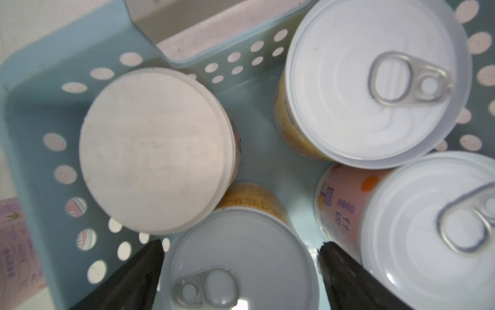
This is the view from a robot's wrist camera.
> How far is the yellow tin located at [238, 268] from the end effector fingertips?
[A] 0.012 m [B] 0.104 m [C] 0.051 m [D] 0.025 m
[A] 0.012 m
